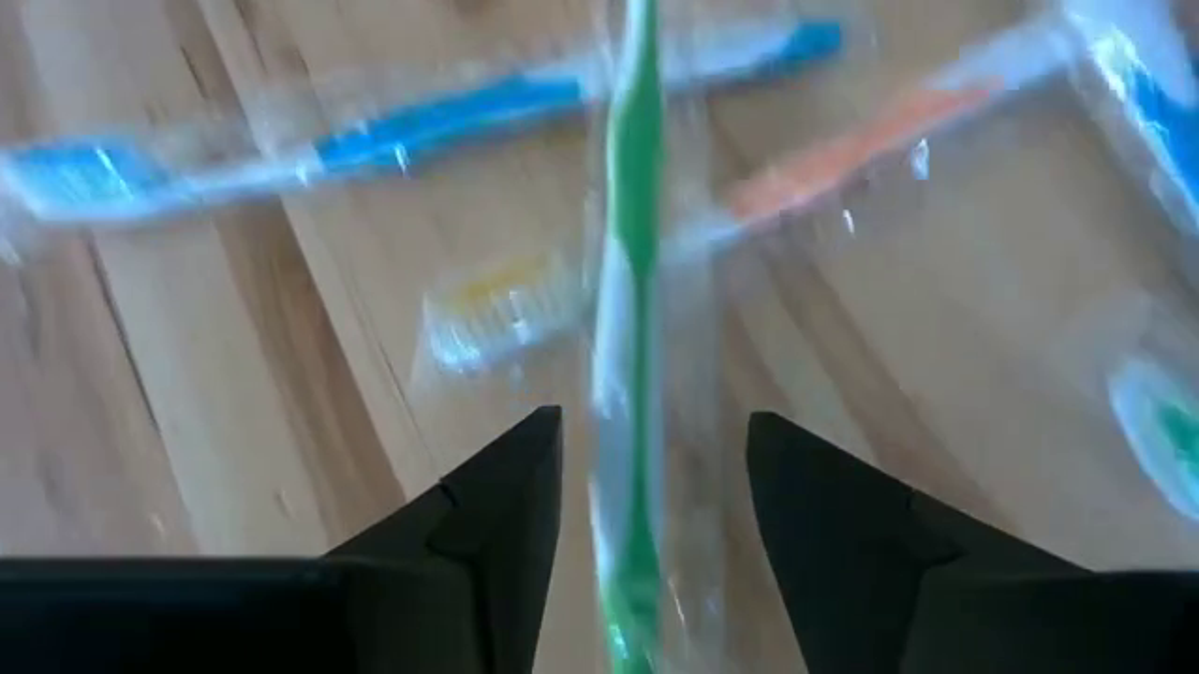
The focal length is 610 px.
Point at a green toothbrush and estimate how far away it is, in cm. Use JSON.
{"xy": [626, 377], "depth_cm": 12.7}
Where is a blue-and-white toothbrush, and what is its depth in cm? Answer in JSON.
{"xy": [98, 180], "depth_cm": 14.6}
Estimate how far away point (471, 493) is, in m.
0.074
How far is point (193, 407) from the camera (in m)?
0.133
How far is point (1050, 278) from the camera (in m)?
0.125
